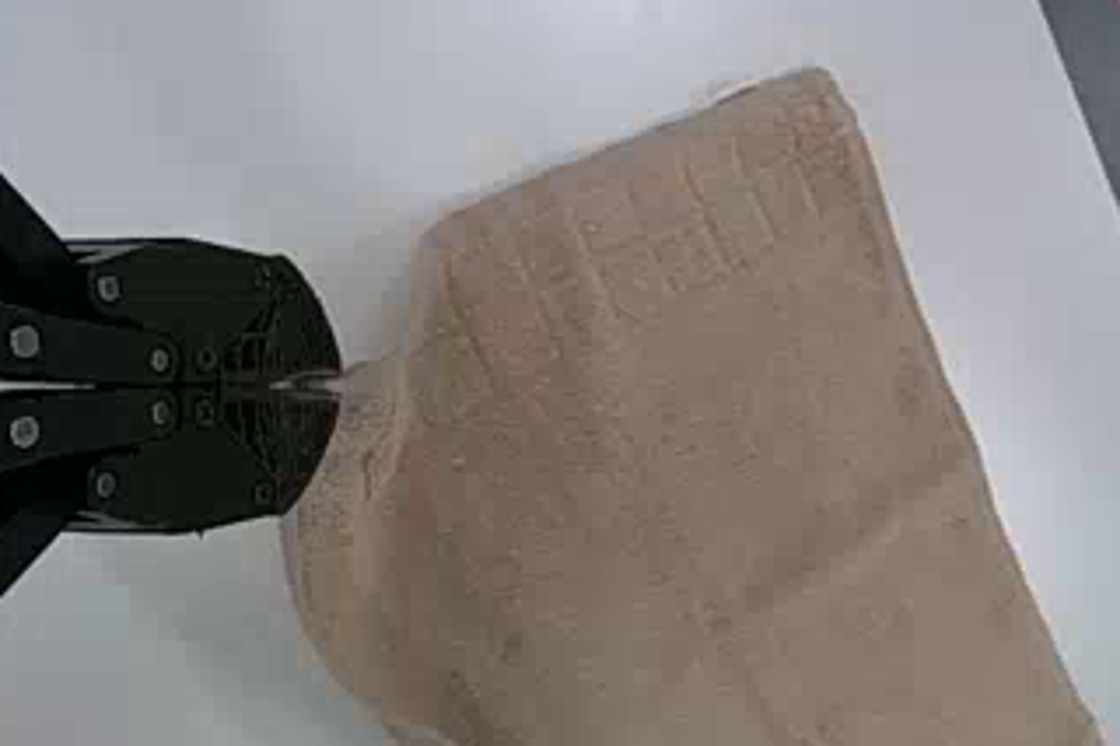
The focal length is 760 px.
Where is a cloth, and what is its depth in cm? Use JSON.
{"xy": [659, 583], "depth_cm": 34.8}
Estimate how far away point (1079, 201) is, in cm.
44.2
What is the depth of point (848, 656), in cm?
38.8
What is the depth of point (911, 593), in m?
0.40
